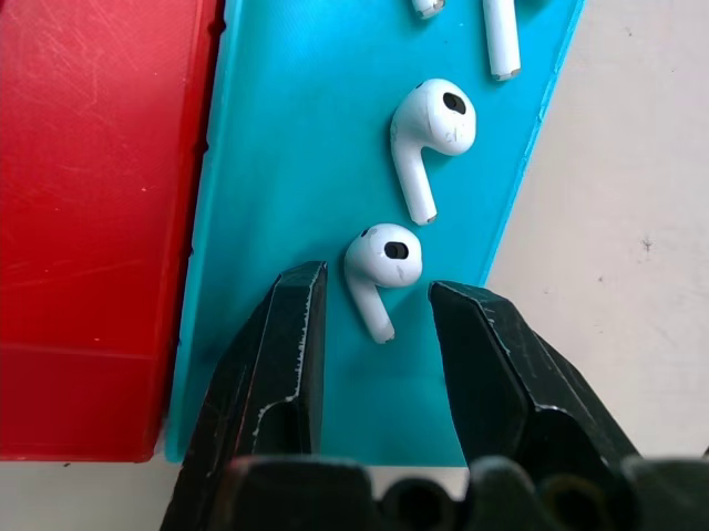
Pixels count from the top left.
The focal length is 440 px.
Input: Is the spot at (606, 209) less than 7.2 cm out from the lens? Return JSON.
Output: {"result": false}
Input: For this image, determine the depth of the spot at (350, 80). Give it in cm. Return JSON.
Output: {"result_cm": 9.3}
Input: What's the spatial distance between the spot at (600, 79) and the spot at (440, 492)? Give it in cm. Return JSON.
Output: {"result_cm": 11.0}
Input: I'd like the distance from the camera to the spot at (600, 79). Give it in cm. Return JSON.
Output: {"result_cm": 11.2}
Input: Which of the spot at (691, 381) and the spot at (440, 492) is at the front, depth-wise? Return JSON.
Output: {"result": "spot at (440, 492)"}
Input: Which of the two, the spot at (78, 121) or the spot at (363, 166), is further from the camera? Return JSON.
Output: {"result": "spot at (363, 166)"}
